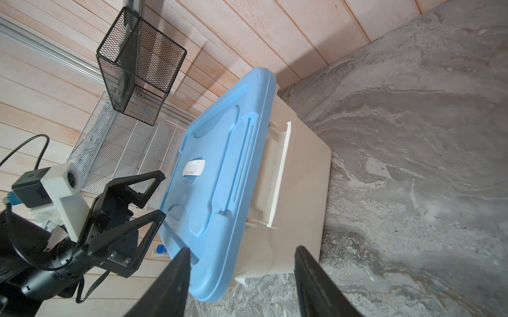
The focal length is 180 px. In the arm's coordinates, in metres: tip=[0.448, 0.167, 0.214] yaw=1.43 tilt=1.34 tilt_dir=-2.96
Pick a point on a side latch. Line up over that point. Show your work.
Side latch: at (279, 176)
Spot straight below the gripper: (391, 283)
Offset right in the image ≈ -0.003 m
Offset up in the image ≈ 0.069 m
Image right, in the arm's axes = (cos(yaw), sin(yaw)) = (cos(1.43), sin(1.43)) = (0.140, 0.990)
Image up, in the arm's axes = (-sin(yaw), cos(yaw)) = (-0.990, 0.140)
Move = offset right * image right + offset up * image up = -0.003 * (0.140, 0.990) + 0.069 * (-0.990, 0.140) = (-0.069, 0.007) m
Goal = tip + move = (0.448, 0.167) + (-0.069, 0.007) = (0.379, 0.174) m
Length of the move = sqrt((-0.069)^2 + 0.007^2) = 0.069 m
Already lined up (within 0.02 m)? 0.069 >= 0.02, so no
